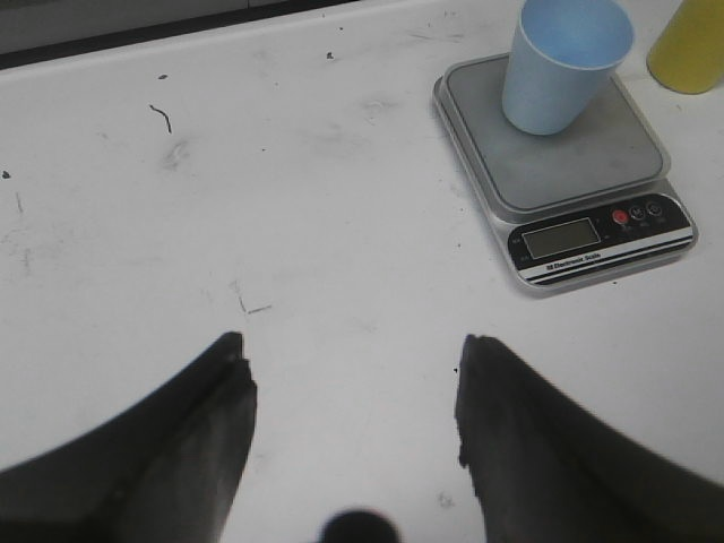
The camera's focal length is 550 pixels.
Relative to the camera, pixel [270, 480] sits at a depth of 13.5 inches.
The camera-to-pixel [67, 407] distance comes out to 14.1 inches.
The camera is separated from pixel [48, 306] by 15.2 inches.
